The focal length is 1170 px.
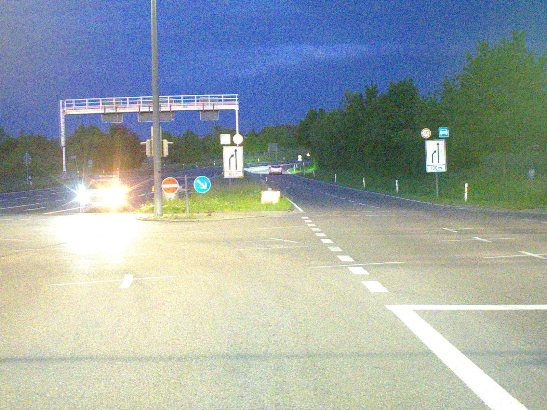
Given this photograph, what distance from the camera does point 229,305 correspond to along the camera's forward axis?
1410 cm

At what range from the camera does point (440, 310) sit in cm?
1366

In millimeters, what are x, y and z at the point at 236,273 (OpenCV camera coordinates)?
(-605, 1101, 18844)

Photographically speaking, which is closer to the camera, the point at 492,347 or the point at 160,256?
the point at 492,347

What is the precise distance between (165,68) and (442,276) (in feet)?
88.1

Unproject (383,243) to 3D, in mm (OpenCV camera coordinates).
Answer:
(2577, 899, 27463)

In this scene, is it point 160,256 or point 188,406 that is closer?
point 188,406

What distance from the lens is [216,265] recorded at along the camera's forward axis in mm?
20732

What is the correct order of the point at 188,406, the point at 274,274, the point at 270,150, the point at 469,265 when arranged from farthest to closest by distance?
the point at 270,150 → the point at 469,265 → the point at 274,274 → the point at 188,406

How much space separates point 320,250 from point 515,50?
49166 mm

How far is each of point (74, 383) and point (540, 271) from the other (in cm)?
1218

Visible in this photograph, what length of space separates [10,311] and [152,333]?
2.66 metres

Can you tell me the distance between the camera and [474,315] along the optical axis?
1311 cm

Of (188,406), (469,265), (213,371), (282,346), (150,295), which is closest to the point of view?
(188,406)

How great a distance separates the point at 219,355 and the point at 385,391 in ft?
6.90

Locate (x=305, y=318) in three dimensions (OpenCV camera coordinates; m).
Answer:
(0.35, 1.24, 12.84)

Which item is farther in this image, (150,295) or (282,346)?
(150,295)

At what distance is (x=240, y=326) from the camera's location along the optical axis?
12001mm

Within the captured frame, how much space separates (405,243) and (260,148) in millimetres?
47510

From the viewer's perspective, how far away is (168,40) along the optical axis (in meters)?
44.0

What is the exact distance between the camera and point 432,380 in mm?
8889

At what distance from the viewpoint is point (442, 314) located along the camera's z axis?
43.2 feet

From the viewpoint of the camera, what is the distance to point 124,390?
28.0ft
